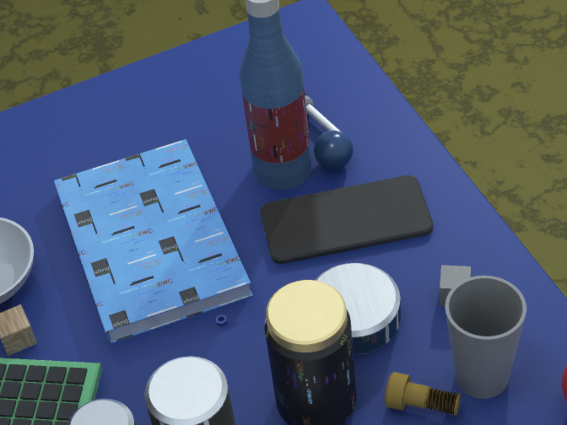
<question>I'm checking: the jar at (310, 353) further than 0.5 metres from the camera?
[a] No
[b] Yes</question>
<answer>b</answer>
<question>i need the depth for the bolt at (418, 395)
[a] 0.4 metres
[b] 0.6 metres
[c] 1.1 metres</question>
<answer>c</answer>
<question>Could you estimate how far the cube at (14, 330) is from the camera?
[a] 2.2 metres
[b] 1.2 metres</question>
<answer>b</answer>
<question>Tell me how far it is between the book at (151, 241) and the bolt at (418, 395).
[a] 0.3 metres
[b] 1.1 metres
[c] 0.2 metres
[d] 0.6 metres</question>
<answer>a</answer>
